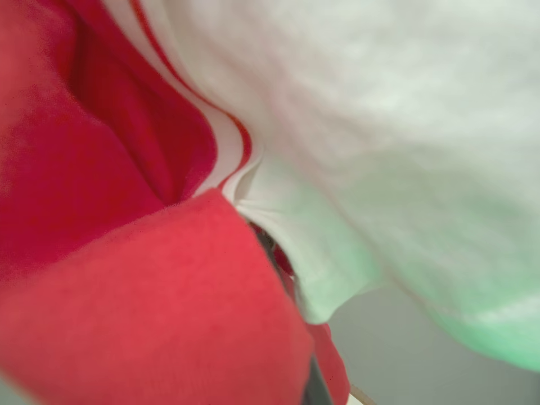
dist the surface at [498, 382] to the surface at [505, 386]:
1.0 cm
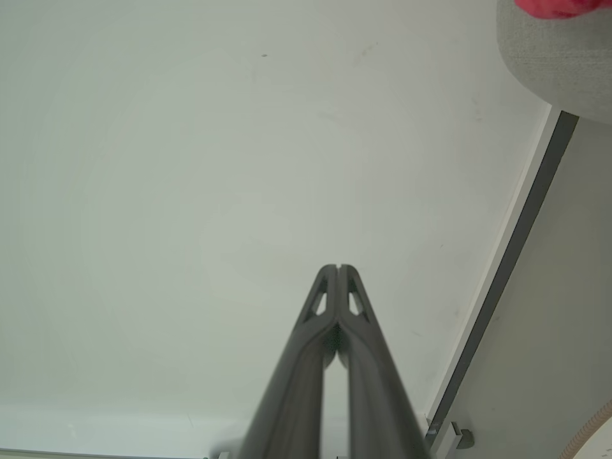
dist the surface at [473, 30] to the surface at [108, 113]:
64.2 cm
